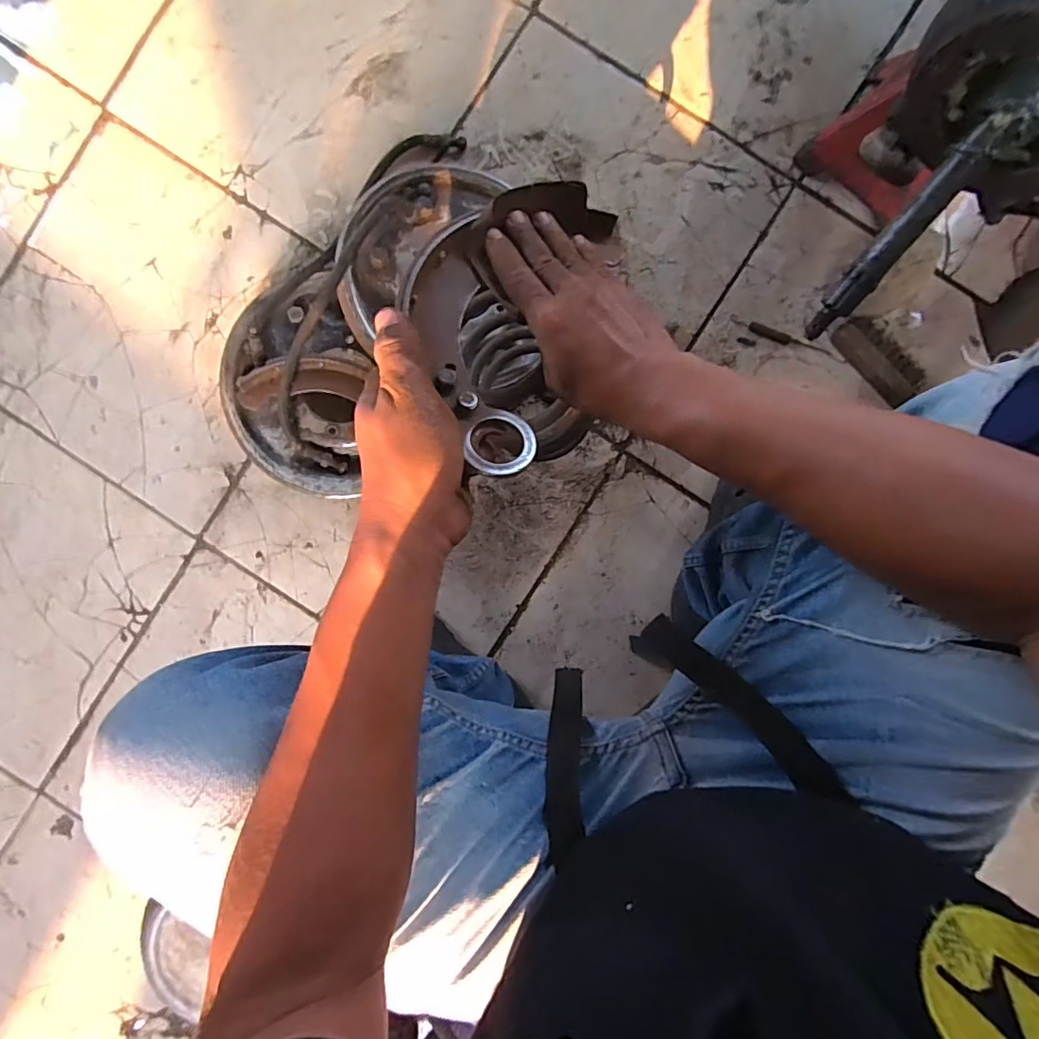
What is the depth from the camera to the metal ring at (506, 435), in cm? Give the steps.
Edges: (463, 442), (537, 442)
Actual span parallel to the image plane ≈ 4.1 cm
Span in pixels = 537 - 463 = 74 px
Focal length ≈ 530 px
Distance = focal length · actual span / span in pixels = 530 · 4.1 / 74 = 29.4 cm
